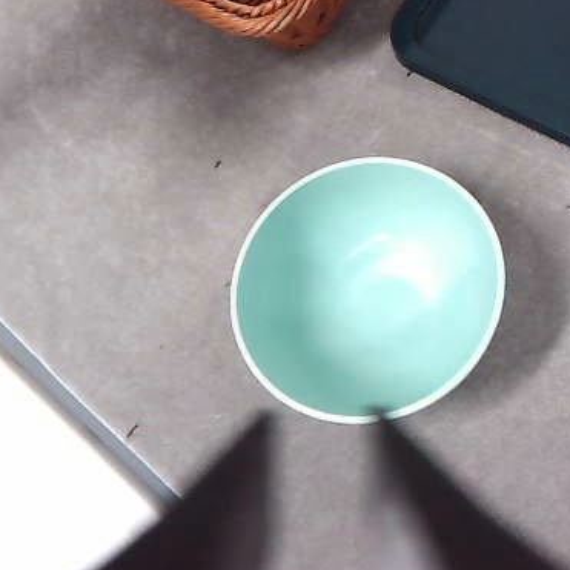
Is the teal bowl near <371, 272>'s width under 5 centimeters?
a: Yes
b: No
b
